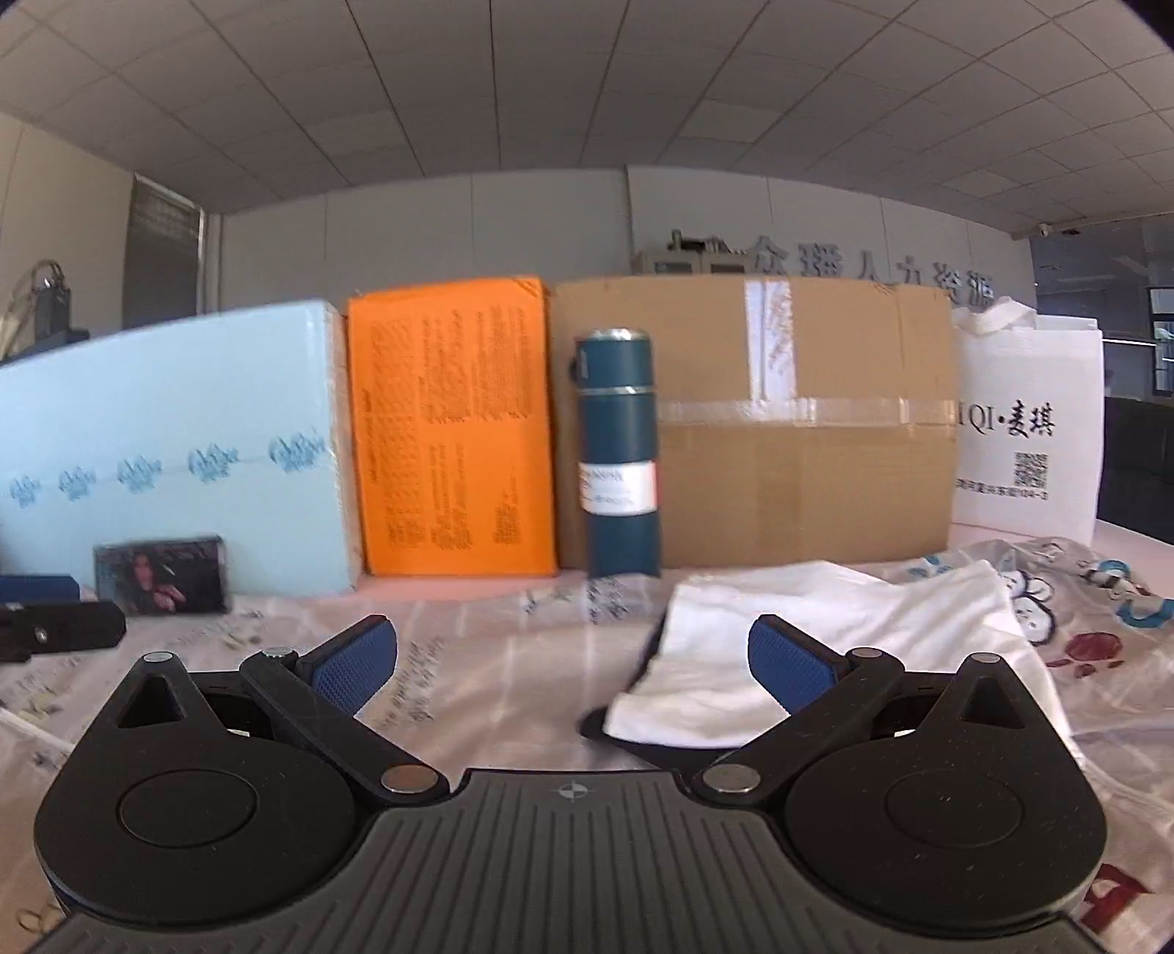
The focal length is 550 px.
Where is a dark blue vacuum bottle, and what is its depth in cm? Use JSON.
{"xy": [613, 359], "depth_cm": 41.5}
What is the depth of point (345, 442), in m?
0.500
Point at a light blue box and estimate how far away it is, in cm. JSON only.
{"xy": [205, 425], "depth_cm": 42.6}
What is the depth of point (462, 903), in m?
0.038
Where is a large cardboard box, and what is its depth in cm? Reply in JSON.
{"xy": [805, 398], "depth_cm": 47.5}
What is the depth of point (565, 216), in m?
3.789
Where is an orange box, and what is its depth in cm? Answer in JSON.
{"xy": [450, 398], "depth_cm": 50.6}
